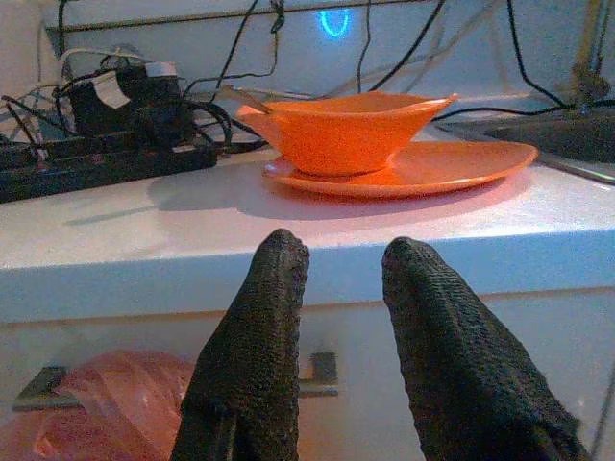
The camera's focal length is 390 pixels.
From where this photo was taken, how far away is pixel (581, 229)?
0.192 m.

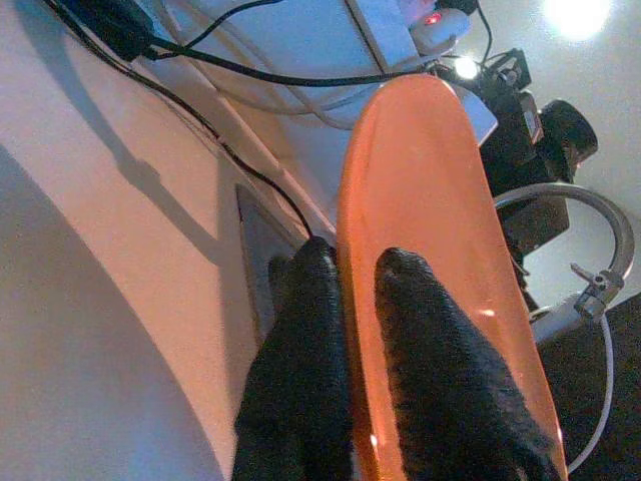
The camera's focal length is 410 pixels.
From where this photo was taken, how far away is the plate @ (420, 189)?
0.189 m.

